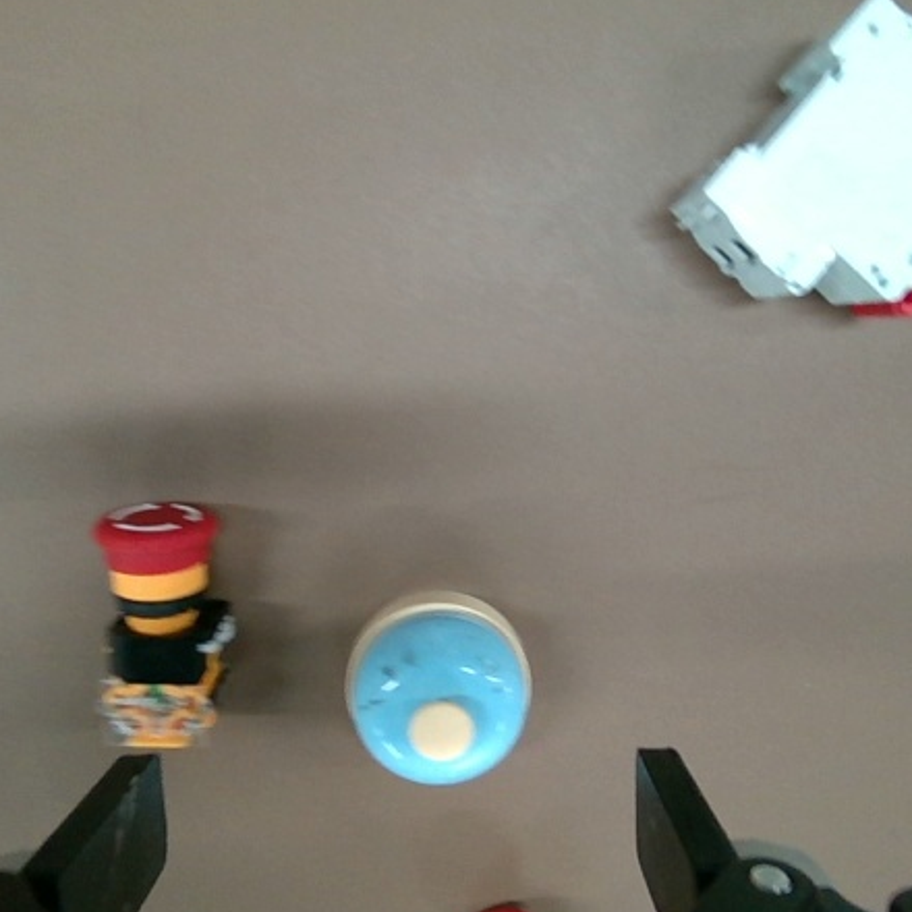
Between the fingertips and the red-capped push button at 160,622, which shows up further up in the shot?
the red-capped push button at 160,622
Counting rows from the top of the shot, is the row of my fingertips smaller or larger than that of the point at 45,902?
smaller
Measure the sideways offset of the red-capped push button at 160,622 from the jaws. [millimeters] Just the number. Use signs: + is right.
-82
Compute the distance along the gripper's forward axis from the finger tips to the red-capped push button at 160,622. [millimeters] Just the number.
95
